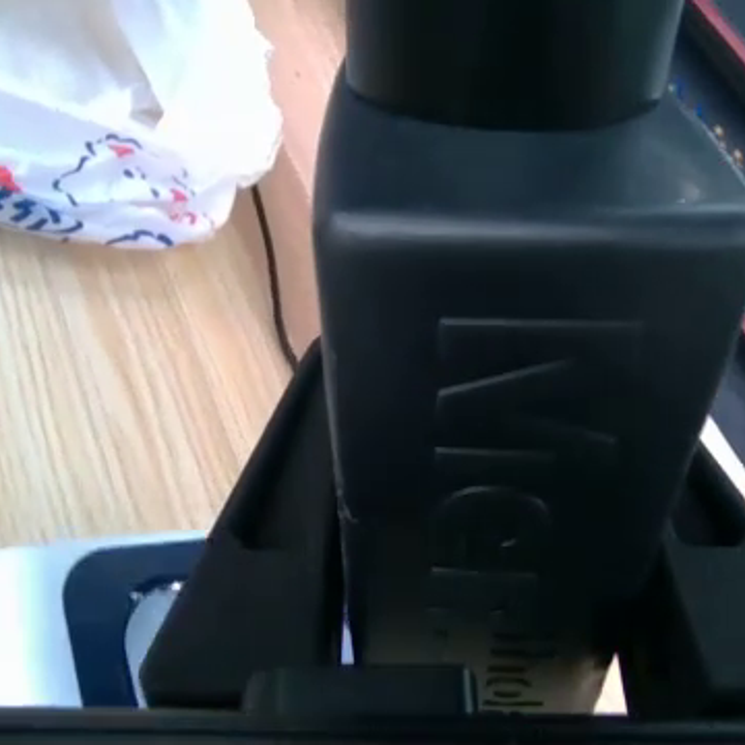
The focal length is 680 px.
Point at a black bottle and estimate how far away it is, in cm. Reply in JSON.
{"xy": [537, 203], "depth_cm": 5.1}
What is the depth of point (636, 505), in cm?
6.9
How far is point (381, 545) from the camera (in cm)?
7.4
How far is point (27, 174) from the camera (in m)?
0.25
